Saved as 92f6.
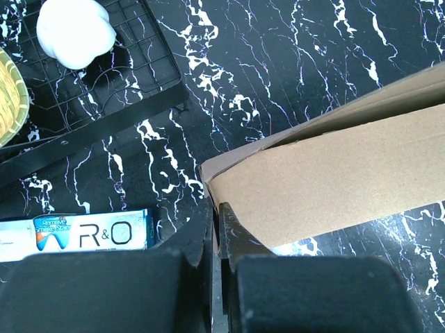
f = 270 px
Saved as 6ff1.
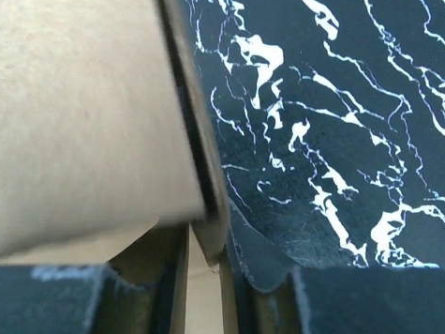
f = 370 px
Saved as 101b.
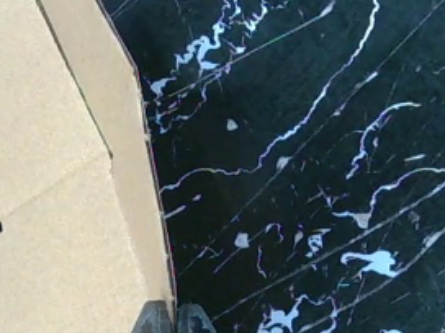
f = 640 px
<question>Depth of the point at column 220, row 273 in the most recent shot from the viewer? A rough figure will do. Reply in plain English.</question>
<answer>The point at column 220, row 273 in the most recent shot appears at a camera distance of 0.27 m.</answer>
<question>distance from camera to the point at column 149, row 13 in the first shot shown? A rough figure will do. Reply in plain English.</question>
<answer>From where the picture was taken, the point at column 149, row 13 in the first shot shown is about 0.36 m away.</answer>
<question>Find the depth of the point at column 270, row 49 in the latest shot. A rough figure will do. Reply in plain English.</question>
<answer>The z-distance from the camera to the point at column 270, row 49 in the latest shot is 0.27 m.</answer>
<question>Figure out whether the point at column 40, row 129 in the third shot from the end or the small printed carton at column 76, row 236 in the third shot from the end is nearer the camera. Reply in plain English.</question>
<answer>The small printed carton at column 76, row 236 in the third shot from the end and the point at column 40, row 129 in the third shot from the end differ in depth, and the closer of them is the small printed carton at column 76, row 236 in the third shot from the end.</answer>
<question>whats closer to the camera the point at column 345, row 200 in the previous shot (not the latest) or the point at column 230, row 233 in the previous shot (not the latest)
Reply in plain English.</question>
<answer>Of the point at column 345, row 200 in the previous shot (not the latest) and the point at column 230, row 233 in the previous shot (not the latest), the lower depth value goes to the point at column 230, row 233 in the previous shot (not the latest).</answer>
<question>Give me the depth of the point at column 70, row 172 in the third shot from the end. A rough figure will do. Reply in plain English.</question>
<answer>The camera sees the point at column 70, row 172 in the third shot from the end at a depth of 0.36 m.</answer>
